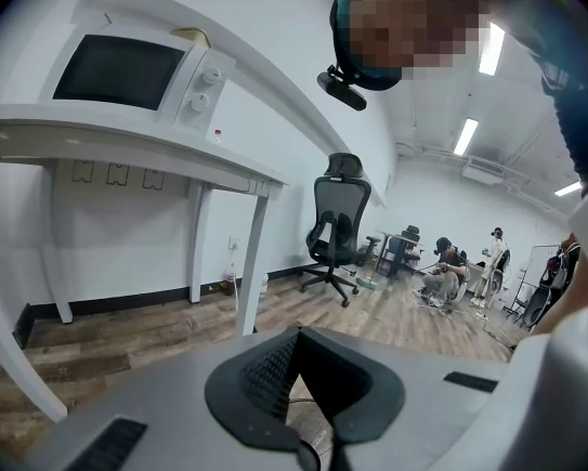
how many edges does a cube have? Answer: 12 edges
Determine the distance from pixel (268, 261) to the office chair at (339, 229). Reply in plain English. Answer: I'd say 0.66 m.
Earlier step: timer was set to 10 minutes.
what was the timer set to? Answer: 10 minutes
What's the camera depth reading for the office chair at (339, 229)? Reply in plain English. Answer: Somewhere near 1.31 m.
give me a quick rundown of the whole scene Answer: It's a bright indoor workspace with white walls, a wood-look floor and ceiling lights. A microwave sits on a white table at left, with a black office chair beyond it. People and more chairs are visible toward the back, and a dark gripper is in the foreground.
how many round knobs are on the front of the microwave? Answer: There are two knobs.
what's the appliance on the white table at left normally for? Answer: Heating food
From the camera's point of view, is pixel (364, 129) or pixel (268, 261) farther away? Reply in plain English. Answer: Pixel (364, 129).
